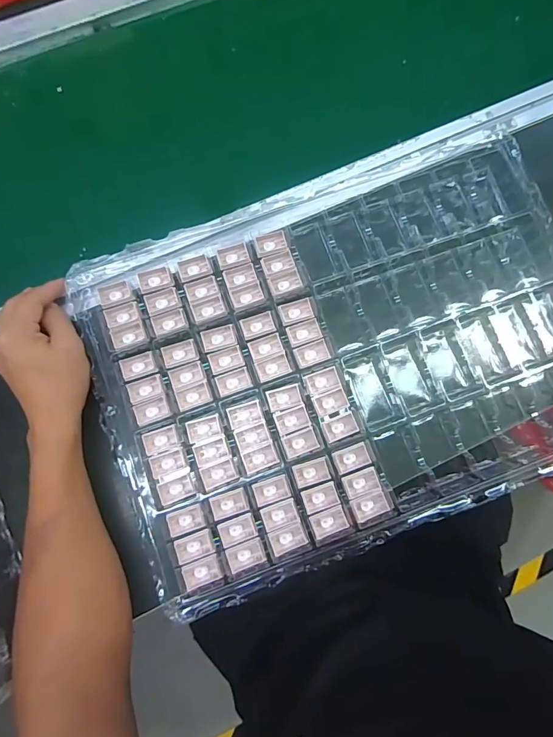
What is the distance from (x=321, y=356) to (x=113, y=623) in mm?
293

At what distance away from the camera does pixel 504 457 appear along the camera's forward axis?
0.387m

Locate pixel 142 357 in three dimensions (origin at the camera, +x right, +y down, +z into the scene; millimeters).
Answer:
(-137, -11, 405)

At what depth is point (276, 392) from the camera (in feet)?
1.297

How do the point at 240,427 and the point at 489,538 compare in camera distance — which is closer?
the point at 240,427

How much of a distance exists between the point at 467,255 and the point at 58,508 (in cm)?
46.1

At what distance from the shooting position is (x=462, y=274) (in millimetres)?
420

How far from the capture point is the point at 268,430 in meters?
0.385

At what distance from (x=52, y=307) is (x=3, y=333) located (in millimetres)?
54

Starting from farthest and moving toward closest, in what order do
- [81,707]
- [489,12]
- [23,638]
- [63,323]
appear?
[489,12]
[63,323]
[23,638]
[81,707]

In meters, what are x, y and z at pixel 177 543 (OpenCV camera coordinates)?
(-0.092, 0.165, 0.372)

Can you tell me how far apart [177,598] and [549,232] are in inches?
20.30

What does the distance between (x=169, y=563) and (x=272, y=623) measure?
0.661 ft

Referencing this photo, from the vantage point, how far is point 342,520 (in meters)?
0.374

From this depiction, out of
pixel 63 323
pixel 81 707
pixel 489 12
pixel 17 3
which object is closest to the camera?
pixel 81 707

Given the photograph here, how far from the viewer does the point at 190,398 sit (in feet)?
1.303

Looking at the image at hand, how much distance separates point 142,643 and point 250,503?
98.5cm

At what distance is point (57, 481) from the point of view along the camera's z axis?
34.1 cm

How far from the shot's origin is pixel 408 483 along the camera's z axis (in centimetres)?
38.4

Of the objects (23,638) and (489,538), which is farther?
(489,538)

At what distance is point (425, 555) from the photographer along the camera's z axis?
1.618 ft

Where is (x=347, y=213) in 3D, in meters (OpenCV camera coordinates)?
(0.080, -0.173, 0.432)
